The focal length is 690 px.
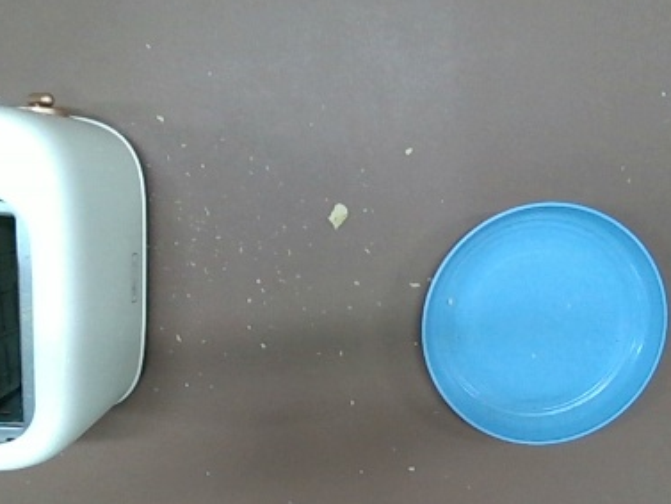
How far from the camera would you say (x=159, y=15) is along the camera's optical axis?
547mm

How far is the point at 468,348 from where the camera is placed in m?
0.565

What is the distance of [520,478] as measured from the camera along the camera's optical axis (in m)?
0.584

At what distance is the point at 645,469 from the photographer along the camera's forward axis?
0.582 metres

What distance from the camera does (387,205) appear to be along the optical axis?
22.08 inches

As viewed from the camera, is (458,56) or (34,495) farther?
(34,495)

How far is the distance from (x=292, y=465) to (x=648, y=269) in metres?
0.336

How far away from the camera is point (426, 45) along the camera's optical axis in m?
0.548

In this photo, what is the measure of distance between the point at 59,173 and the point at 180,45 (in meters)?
0.187

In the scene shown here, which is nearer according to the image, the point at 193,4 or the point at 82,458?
the point at 193,4

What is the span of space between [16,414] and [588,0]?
50.8cm

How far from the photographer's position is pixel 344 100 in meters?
0.553

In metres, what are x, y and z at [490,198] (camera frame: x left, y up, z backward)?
(-0.125, 0.042, -0.560)

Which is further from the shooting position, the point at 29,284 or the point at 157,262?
the point at 157,262

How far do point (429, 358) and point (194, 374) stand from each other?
0.646ft

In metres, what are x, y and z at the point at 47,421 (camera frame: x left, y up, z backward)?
(0.175, -0.103, -0.413)

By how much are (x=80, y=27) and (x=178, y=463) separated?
0.361m

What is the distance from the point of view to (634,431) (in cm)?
57.9

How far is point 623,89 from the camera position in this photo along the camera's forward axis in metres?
0.550

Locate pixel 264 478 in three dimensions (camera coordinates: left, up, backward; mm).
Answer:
(62, -197, -586)

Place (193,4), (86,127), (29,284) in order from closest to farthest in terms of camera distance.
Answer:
1. (29,284)
2. (86,127)
3. (193,4)

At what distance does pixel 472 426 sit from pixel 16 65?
0.469m

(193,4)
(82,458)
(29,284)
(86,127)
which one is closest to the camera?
(29,284)
